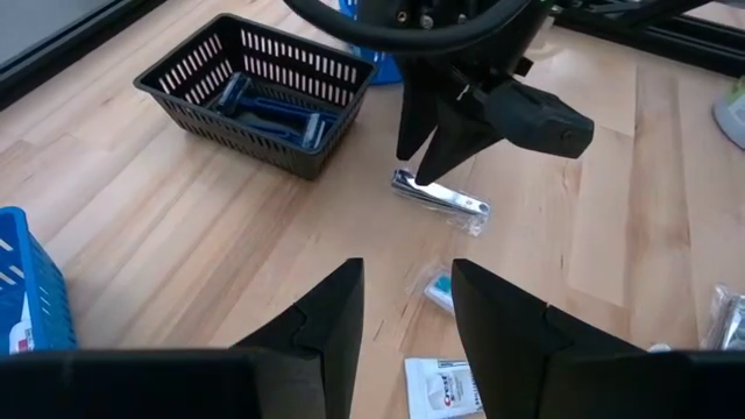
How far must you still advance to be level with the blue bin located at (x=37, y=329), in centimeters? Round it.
Roughly 5 centimeters
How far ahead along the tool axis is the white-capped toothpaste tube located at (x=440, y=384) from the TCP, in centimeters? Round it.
Roughly 8 centimeters
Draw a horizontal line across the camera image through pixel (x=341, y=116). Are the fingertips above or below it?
Below
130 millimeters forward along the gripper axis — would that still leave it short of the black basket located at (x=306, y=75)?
Yes
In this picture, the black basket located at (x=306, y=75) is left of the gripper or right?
Left
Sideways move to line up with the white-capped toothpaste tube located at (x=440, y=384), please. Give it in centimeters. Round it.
Right by 3 centimeters
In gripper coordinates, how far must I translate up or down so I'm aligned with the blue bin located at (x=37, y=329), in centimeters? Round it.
Down by 5 centimeters
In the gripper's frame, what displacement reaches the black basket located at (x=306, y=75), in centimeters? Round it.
Left by 7 centimeters, up by 6 centimeters, forward by 26 centimeters
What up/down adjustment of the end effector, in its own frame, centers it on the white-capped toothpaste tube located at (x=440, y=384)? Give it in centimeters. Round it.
Down by 11 centimeters
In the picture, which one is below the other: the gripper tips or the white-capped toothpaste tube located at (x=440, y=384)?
The white-capped toothpaste tube located at (x=440, y=384)
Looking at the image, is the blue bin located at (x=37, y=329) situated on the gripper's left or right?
Left
